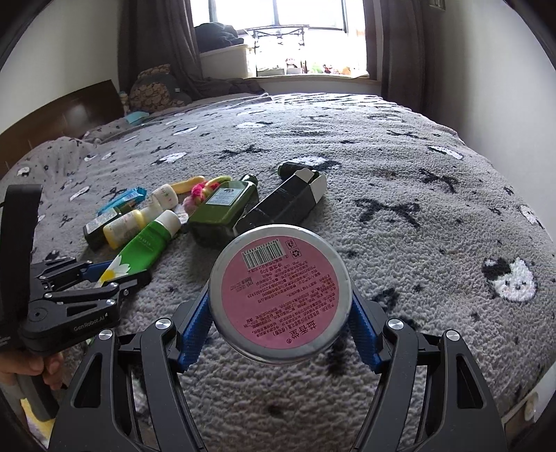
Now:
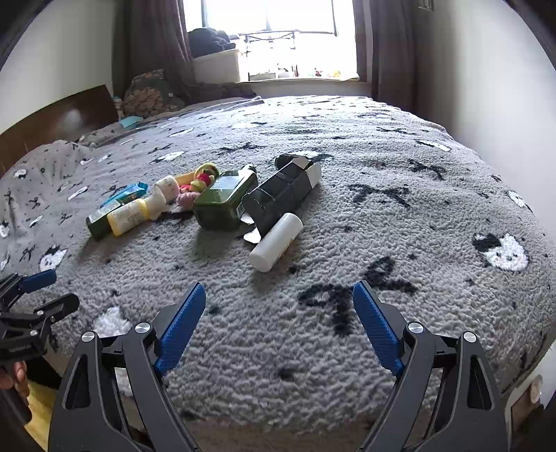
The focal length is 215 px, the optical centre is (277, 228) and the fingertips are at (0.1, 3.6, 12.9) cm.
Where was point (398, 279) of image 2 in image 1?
[401, 315]
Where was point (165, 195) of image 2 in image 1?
[162, 206]
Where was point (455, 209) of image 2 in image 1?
[466, 229]
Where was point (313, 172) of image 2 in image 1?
[317, 185]
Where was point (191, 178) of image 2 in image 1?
[189, 187]
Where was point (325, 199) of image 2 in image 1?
[329, 216]
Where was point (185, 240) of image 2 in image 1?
[181, 258]
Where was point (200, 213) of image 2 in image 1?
[195, 230]
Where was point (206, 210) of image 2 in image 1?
[201, 229]
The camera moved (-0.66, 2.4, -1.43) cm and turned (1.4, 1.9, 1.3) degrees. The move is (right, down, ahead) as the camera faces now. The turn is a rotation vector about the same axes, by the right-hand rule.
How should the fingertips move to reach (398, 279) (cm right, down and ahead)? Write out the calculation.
Same point in image 1: (401, 315)
Lens distortion: too large to triangulate
Depth by eye ≈ 13.9 cm
Right of the camera ≈ 9.1 cm
Down from the camera ≈ 3.8 cm
From the fingertips = (right, down, depth) - fingertips = (9.1, 3.8, 13.9) - (0.1, 3.6, 12.9) = (9.0, 0.2, 1.0) cm
If I closed now, would that point be between the fingertips? no
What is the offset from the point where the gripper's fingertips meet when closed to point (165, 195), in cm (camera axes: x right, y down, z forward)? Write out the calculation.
Same point in image 1: (162, 206)
Lens distortion: noticeable, but triangulation still works here
With the camera's turn undone = (162, 206) rotated by (-1.4, -1.9, -1.3) degrees = (152, 214)
Shift in y = 214 - 195 = 19 px
Pixels from centre = 214 - 228 = -14 px
Depth = (focal length * move down - pixels from centre * move ahead) / shift = (215 * 2.4 - (-14) * (-1.43)) / 19 = (516 - 20.02) / 19 = 495.98 / 19 = 26.1 cm
Right of the camera ≈ -15.2 cm
Down from the camera ≈ -4.4 cm
From the fingertips = (right, down, depth) - fingertips = (-15.2, -4.4, 26.1) - (0.1, 3.6, 12.9) = (-15.3, -8.0, 13.2) cm
If I closed now, would that point be between the fingertips? no
